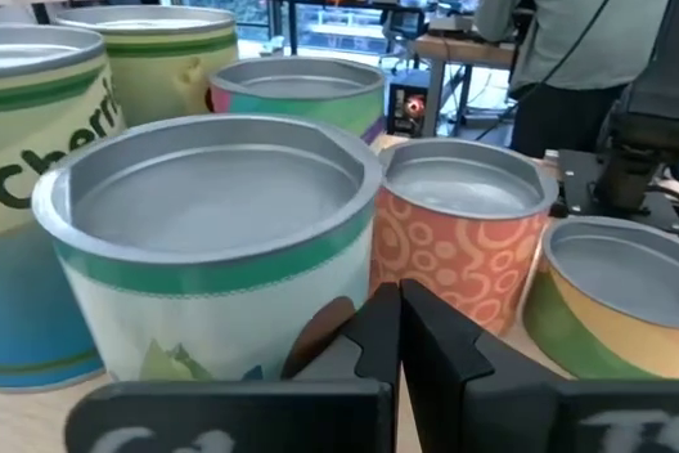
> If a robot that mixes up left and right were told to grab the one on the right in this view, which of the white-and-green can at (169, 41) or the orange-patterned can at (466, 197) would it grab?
the white-and-green can
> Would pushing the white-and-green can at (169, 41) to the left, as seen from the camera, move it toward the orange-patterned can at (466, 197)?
no
